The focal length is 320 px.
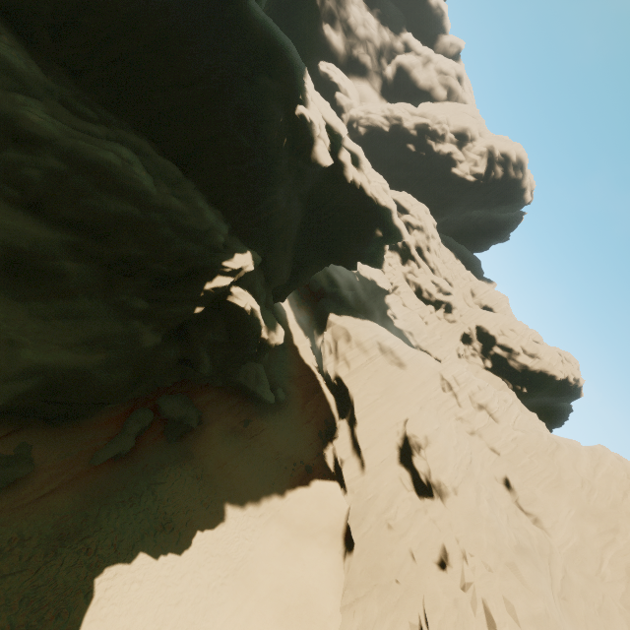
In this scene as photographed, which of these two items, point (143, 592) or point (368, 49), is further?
point (368, 49)

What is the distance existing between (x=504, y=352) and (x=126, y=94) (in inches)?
2032

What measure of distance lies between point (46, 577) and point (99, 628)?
3.10 m

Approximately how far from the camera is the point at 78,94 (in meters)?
14.6

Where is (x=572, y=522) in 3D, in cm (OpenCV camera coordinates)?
(2044, 1646, 2502)

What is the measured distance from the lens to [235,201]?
1967 centimetres

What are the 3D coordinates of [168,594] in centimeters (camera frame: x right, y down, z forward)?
(-741, 1415, 1598)

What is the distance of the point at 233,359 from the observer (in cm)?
1983

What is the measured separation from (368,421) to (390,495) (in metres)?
6.81

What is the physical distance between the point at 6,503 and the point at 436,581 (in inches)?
952

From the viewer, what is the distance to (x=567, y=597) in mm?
20562

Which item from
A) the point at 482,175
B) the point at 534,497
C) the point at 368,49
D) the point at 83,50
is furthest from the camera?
the point at 368,49

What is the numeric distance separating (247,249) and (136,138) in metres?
7.83

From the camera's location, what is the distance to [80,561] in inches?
560

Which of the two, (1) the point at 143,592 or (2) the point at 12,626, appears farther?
(1) the point at 143,592

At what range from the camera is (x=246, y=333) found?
63.3 ft

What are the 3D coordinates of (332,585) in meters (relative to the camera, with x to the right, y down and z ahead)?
(1.12, 17.63, 20.55)

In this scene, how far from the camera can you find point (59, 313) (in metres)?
11.5

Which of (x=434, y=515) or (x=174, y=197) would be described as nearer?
(x=174, y=197)

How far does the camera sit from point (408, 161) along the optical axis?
67250 millimetres

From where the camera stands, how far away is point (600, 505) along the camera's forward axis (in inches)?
1027

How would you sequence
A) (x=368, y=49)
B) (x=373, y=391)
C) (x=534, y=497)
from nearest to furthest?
1. (x=534, y=497)
2. (x=373, y=391)
3. (x=368, y=49)

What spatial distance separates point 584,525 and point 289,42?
40.5 meters
